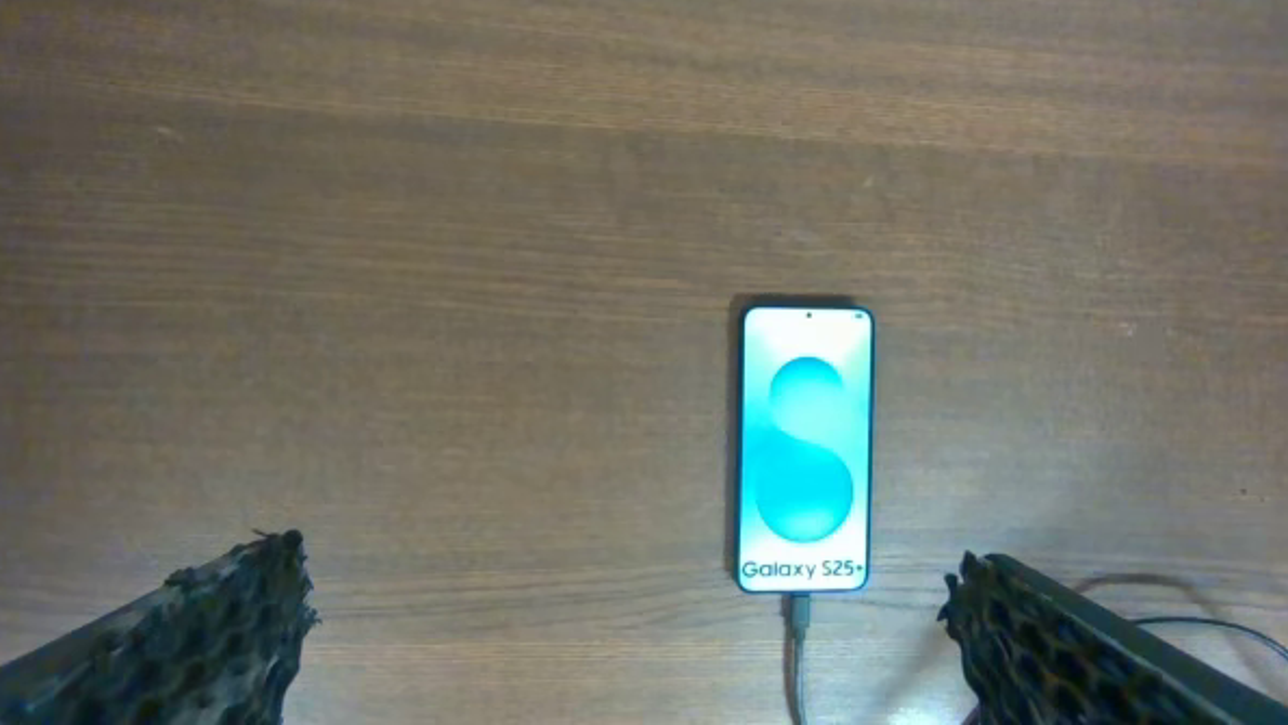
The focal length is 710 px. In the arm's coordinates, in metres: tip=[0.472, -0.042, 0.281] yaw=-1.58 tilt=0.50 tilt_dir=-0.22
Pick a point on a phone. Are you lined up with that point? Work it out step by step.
Phone: at (804, 466)
Where the gripper would land: (581, 418)
Error right in the picture ≈ 0.122 m
Error up in the picture ≈ -0.025 m
Picture right, in the arm's axes = (cos(yaw), sin(yaw)) = (cos(-1.58), sin(-1.58)) = (-0.009, -1.000)
Picture up, in the arm's axes = (-sin(yaw), cos(yaw)) = (1.000, -0.009)
Move = error right × picture right + error up × picture up = 0.122 × (-0.009, -1.000) + (-0.025) × (1.000, -0.009) = (-0.026, -0.122) m
Target = tip + move = (0.472, -0.042) + (-0.026, -0.122) = (0.446, -0.164) m
Distance to move = √((-0.026)² + (-0.122)²) = 0.125 m
Lined up (within 0.02 m)? 0.125 ≥ 0.02, so no
